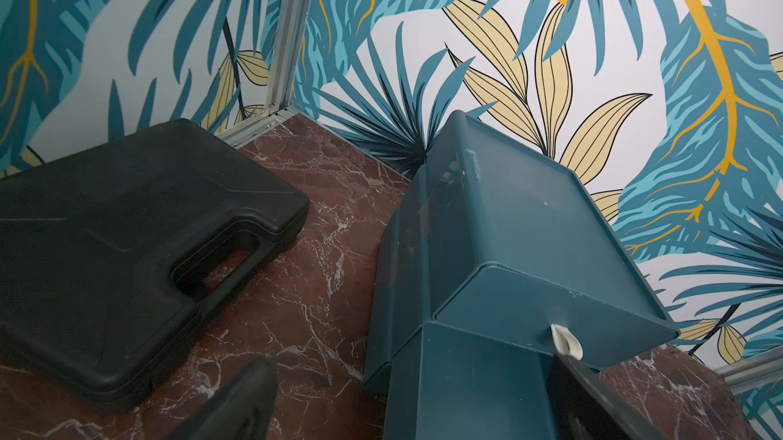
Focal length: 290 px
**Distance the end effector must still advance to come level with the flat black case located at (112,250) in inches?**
4.9

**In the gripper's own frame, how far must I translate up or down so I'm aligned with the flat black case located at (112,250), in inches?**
down 1.8

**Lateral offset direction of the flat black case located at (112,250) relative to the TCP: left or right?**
left

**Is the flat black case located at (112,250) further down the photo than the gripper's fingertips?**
no

